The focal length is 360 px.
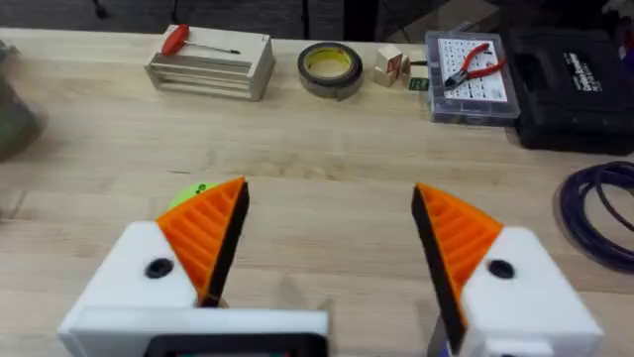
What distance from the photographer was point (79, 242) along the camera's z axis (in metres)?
0.475

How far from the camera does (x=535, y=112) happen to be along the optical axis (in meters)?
0.514

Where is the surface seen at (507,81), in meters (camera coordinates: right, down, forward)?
(0.297, -0.145, 0.577)

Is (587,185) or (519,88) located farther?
(519,88)

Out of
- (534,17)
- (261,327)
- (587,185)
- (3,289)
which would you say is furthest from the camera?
(534,17)

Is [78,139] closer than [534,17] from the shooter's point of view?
Yes

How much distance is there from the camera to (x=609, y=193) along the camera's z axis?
0.505 metres

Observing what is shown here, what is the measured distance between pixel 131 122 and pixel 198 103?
11.0 centimetres

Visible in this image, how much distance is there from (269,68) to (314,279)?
378 millimetres

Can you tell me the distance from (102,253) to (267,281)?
0.220 meters

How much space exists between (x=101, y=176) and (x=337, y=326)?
39.9cm

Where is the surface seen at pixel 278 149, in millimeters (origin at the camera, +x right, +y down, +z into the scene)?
(-65, -36, 554)

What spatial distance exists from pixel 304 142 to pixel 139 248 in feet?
1.433

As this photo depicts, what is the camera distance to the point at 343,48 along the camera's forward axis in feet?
2.106

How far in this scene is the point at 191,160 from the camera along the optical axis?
54.5 centimetres

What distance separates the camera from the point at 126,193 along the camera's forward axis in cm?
51.4

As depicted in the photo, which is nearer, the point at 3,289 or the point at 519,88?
the point at 3,289

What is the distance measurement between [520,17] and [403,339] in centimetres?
230.0

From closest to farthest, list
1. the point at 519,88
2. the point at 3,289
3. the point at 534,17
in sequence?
the point at 3,289
the point at 519,88
the point at 534,17

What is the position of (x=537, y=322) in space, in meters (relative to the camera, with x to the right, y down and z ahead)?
(0.063, 0.043, 0.105)

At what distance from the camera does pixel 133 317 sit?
10.4cm

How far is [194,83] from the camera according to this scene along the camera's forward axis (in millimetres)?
619

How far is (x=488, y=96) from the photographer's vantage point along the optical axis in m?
0.560
